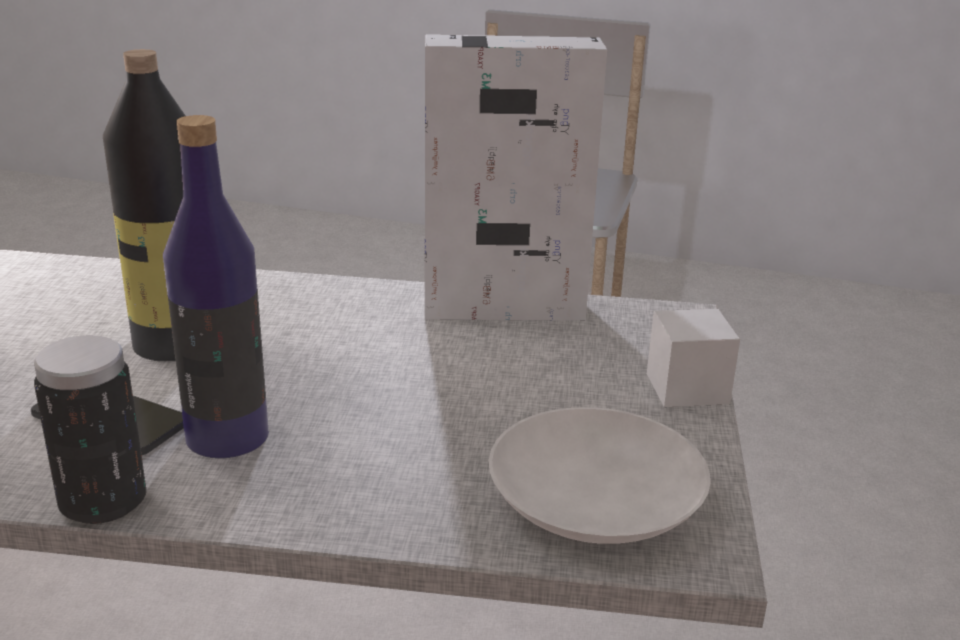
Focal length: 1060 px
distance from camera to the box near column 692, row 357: 1.03 m
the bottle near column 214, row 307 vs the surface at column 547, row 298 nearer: the bottle near column 214, row 307
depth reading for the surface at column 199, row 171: 0.86 m
